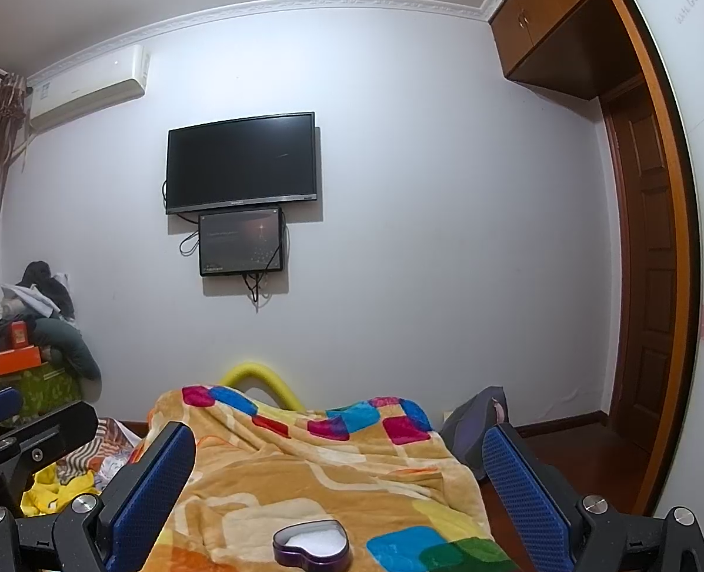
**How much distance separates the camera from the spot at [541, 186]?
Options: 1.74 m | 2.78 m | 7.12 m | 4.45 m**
1.74 m

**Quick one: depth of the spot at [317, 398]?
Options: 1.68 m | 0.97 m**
1.68 m

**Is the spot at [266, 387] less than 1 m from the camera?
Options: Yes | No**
No

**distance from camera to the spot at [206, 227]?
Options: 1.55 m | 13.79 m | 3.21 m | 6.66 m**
1.55 m

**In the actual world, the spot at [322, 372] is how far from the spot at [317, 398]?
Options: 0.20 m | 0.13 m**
0.13 m

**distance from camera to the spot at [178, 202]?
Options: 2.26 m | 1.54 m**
1.54 m

